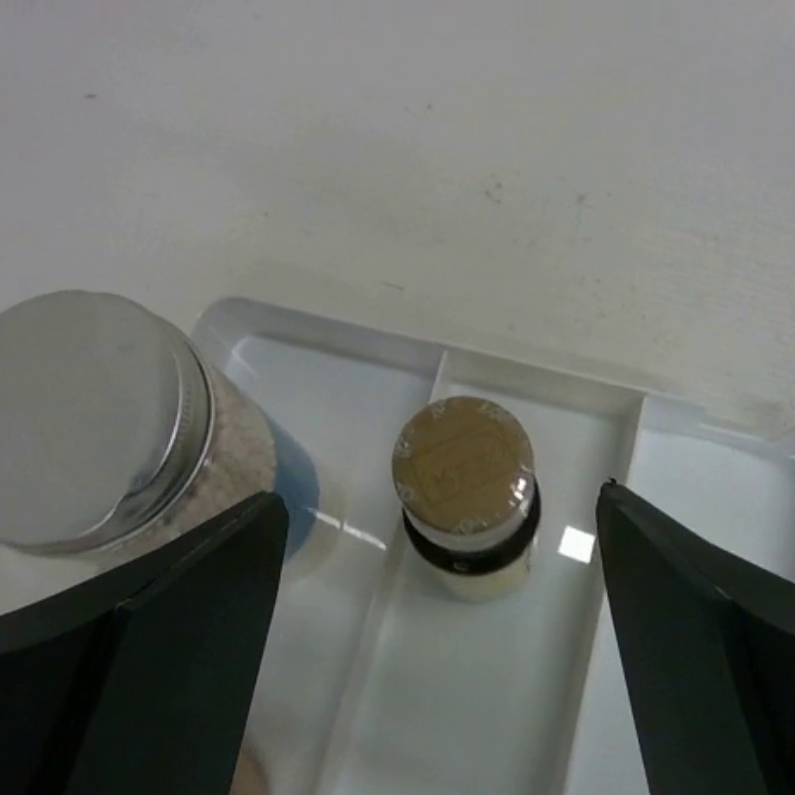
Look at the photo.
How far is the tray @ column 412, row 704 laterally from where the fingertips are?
1.5 centimetres left
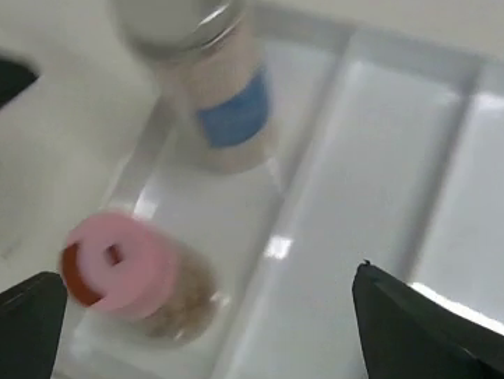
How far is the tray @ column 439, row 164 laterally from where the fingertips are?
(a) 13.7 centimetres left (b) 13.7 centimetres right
b
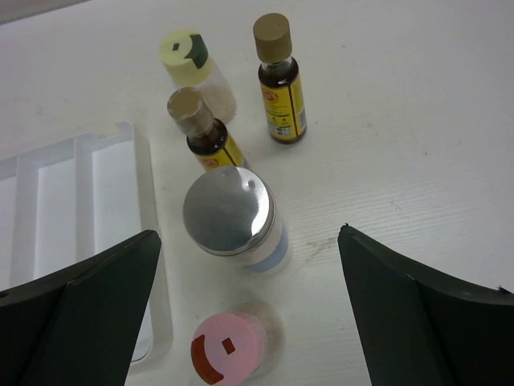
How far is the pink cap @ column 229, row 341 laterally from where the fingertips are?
1.5 centimetres left
